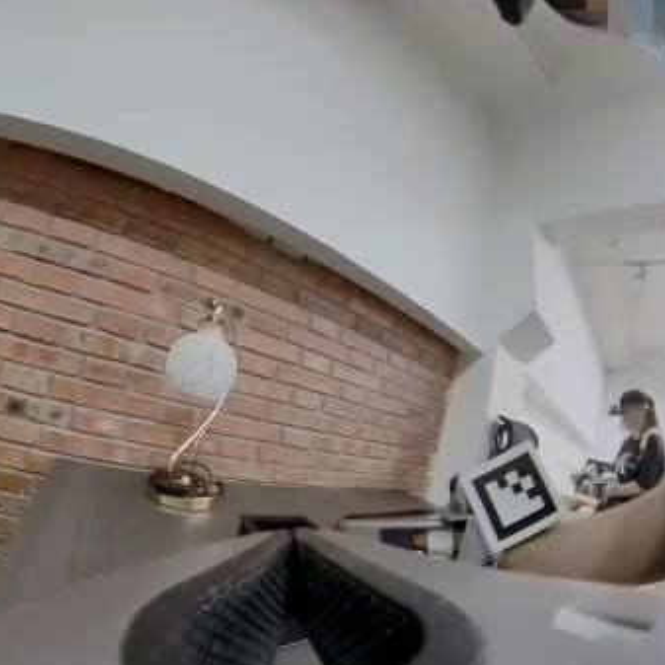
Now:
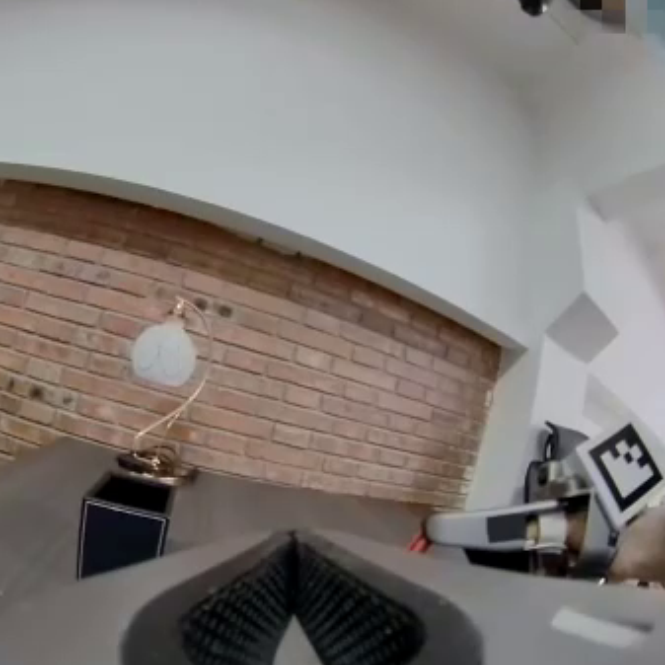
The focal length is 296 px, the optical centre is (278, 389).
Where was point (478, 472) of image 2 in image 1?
[439, 459]
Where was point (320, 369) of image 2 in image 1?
[322, 373]
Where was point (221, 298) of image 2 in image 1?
[233, 299]
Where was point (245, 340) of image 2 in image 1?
[256, 344]
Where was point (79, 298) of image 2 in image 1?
[69, 290]
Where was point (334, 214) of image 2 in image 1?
[350, 225]
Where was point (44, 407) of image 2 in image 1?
[26, 424]
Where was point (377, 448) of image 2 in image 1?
[366, 444]
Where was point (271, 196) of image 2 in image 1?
[296, 199]
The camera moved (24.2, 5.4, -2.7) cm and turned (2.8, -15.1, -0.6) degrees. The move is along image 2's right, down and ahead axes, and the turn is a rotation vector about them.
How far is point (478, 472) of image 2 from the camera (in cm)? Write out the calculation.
Same point in image 1: (439, 459)
Lens distortion: too large to triangulate
Depth ≈ 99.3 cm
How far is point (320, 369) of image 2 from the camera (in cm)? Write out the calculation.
Same point in image 1: (322, 373)
Lens distortion: small
Without the rotation = (322, 373) rotated by (-2.8, 15.1, 0.6) degrees = (407, 388)
Disparity in x = 407 - 320 = 87 px
Pixels from centre = 407 - 278 = 129 px
Depth = (focal length · move right - pixels from centre · move ahead) / disparity = (296 · 24.2 - 129 · (-2.7)) / 87 = (7163.2 - (-348.3)) / 87 = 7511.5 / 87 = 86.3 cm
